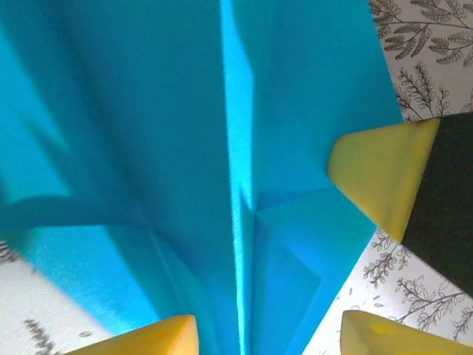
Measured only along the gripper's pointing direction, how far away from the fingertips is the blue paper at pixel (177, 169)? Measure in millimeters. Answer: ~39 millimeters
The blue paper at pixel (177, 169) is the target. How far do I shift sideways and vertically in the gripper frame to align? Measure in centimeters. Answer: 2.9 centimeters left; 2.9 centimeters up
